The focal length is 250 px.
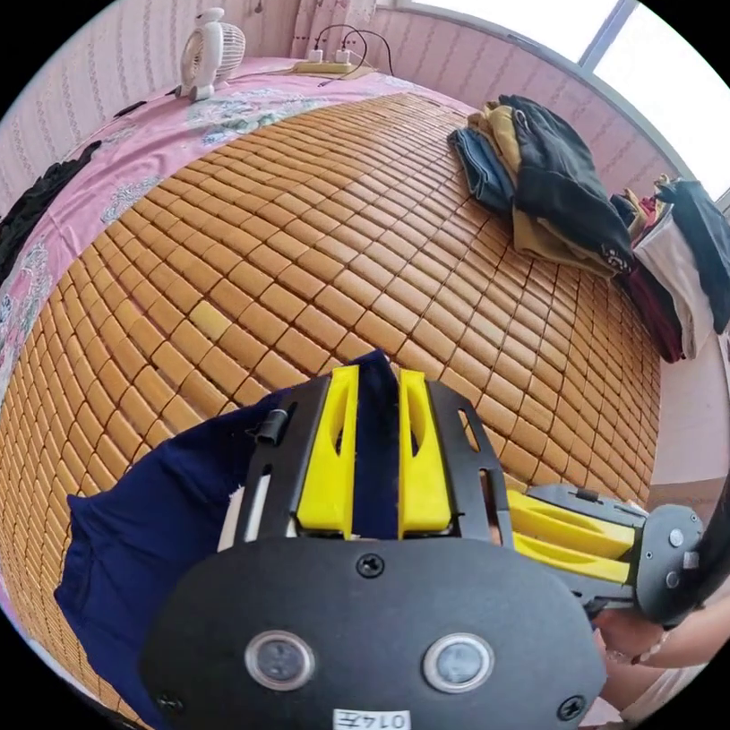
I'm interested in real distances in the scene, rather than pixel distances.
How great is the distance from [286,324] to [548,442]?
0.303 metres

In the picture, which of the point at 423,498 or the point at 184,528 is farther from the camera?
the point at 184,528

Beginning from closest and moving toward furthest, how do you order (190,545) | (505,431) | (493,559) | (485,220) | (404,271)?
(493,559) < (190,545) < (505,431) < (404,271) < (485,220)

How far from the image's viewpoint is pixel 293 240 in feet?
0.843

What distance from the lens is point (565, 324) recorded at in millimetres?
286

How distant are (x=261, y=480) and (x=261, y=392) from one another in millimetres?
145

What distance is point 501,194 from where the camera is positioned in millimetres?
289

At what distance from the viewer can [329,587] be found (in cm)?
4.1

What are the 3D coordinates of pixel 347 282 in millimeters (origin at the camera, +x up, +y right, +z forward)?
(84, -19, 249)

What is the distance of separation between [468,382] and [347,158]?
15.13 inches

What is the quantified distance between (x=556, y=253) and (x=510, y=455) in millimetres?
329

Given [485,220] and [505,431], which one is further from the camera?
[485,220]

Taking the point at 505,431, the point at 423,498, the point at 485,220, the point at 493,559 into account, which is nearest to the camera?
the point at 493,559

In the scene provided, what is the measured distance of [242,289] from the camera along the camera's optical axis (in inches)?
9.05

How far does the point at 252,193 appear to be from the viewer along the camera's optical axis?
0.273 m

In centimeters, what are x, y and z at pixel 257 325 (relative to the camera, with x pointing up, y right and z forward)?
(3.6, -10.0, 22.1)

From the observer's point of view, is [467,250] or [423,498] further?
[467,250]

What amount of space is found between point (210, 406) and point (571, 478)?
0.391 meters

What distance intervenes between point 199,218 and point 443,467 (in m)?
0.368

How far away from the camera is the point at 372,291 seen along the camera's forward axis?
0.251 metres

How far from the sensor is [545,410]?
0.239 meters

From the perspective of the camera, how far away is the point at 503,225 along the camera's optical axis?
0.327m

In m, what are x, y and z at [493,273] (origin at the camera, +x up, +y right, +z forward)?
(0.120, 0.167, 0.290)
